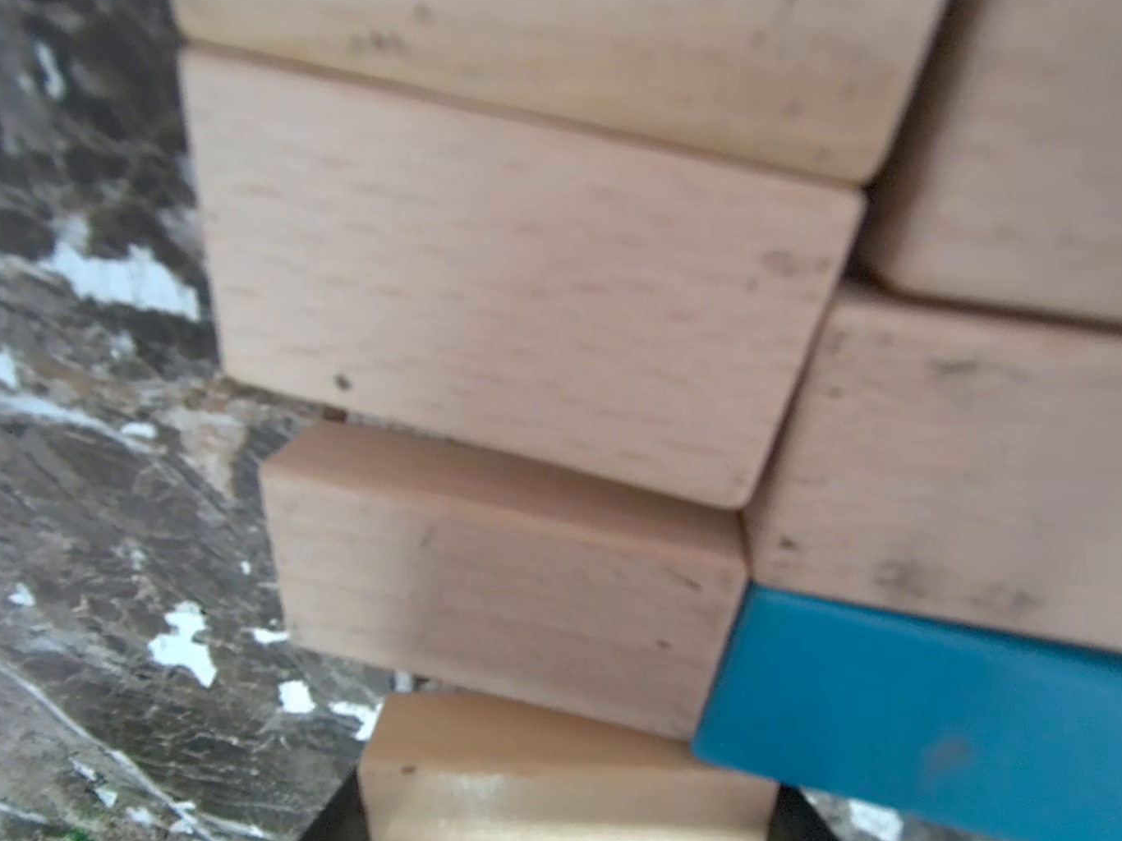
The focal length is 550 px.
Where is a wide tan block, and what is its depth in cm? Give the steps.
Location: (1081, 485)
Opposite edges: (1045, 635), (1095, 332)
Apparent size = sqrt((1095 - 1045)**2 + (635 - 332)**2) = 307 px
Real size ~ 3.0 cm
Depth = focal length * real size / apparent size = 550 * 3.0 / 307 = 5.4 cm
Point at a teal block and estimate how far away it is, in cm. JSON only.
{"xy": [1075, 752], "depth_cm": 6.5}
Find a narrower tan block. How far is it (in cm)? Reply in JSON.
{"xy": [742, 68], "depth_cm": 4.2}
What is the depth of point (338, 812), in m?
0.079
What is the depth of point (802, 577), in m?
0.061
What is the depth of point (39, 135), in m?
0.070
